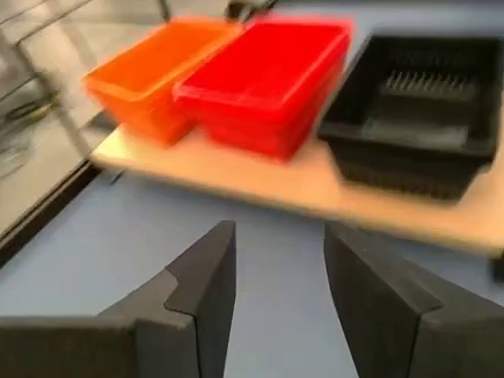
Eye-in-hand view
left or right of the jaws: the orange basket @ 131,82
Left
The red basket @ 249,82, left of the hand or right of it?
Left
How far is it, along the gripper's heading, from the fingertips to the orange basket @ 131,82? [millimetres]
Approximately 348 millimetres
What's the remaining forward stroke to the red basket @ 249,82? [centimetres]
Approximately 32.4 centimetres
